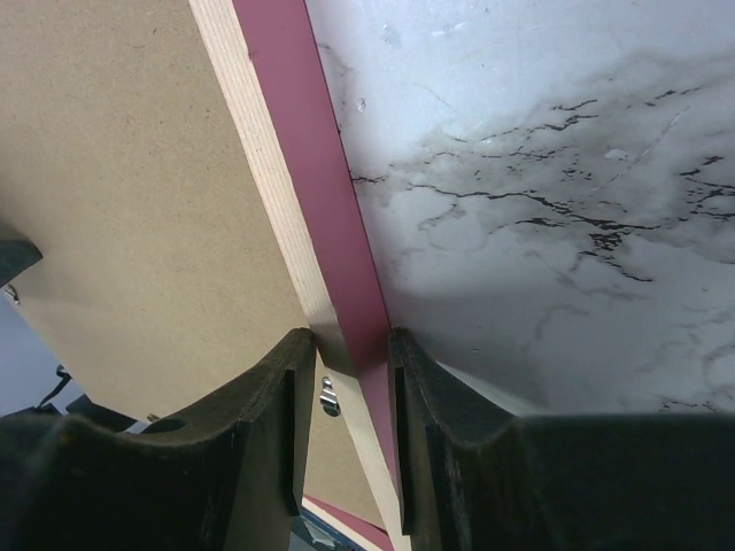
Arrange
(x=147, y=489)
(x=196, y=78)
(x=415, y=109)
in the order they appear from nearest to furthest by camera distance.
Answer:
(x=147, y=489) → (x=415, y=109) → (x=196, y=78)

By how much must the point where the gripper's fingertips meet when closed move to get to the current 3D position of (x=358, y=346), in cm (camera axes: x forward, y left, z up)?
(-0.7, -0.2, -0.2)

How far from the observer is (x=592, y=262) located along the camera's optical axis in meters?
0.096

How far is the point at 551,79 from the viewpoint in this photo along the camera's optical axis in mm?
82

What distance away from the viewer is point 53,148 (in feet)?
0.635

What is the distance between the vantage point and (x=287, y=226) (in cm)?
12.2

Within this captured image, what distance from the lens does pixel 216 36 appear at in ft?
0.334

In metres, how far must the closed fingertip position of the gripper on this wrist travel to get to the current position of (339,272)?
0.029

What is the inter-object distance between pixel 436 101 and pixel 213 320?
0.147 metres

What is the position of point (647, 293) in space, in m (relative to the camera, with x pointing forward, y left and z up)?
(0.092, -0.057, -0.003)

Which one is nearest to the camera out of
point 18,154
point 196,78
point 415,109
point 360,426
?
point 415,109

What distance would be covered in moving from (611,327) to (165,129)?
0.143 meters

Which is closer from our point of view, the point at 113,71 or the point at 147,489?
the point at 147,489

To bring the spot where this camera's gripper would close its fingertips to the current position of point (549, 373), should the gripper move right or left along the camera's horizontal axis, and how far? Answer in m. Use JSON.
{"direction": "right", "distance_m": 0.054}

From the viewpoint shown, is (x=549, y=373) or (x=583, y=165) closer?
(x=583, y=165)

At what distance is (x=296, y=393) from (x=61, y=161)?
0.169m

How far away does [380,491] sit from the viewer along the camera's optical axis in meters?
0.179

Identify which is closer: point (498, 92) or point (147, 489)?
point (147, 489)

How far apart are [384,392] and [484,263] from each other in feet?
0.215

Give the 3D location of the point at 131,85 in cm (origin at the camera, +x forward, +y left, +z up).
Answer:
(14.5, 7.8, 6.3)

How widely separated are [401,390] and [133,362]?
0.259 meters

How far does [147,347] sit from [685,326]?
26.5 cm

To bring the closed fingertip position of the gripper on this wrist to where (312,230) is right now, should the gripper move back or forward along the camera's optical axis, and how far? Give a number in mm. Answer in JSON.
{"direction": "back", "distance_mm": 29}

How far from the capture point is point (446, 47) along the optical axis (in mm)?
90

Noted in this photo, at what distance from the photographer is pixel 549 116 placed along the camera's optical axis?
0.280 feet

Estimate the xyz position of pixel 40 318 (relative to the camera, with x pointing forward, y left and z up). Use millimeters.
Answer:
(347, 257, -32)

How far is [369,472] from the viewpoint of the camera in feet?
0.577
